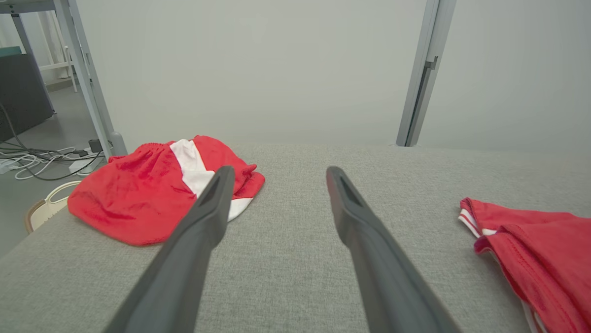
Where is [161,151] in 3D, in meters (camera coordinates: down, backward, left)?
(-0.023, -0.348, 0.198)

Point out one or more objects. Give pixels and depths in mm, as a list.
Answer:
- garment (548, 247): 199 mm

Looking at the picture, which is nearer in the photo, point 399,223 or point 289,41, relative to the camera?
point 399,223

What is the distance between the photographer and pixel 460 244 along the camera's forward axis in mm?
244

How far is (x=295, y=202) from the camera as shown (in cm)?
29.9

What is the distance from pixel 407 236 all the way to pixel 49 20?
149.79 inches

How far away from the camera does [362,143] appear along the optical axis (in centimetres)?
76.0

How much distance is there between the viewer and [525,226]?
0.732 ft

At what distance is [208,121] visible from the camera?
30.71 inches

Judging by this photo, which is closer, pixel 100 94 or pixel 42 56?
pixel 100 94

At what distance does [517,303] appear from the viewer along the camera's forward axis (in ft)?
0.636

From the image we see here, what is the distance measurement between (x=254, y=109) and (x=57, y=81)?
3.034 m

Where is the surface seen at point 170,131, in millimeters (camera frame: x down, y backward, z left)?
(-120, -812, 434)

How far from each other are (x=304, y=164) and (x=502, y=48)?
0.643m

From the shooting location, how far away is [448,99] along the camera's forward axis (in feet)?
2.244

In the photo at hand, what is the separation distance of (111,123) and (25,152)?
865mm

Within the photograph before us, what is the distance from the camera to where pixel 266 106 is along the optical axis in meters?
0.739
